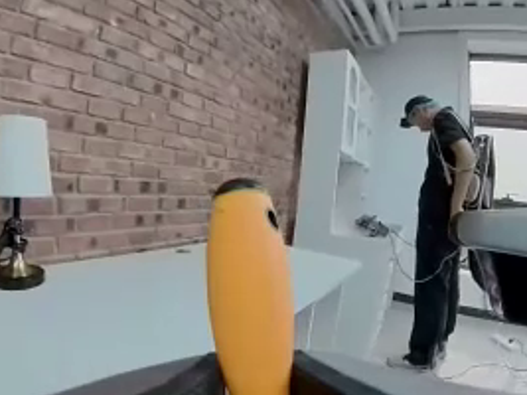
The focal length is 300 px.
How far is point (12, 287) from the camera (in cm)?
55.6
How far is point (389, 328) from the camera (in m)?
2.090
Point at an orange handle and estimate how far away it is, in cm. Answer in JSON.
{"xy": [247, 320], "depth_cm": 8.8}
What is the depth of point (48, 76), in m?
0.695
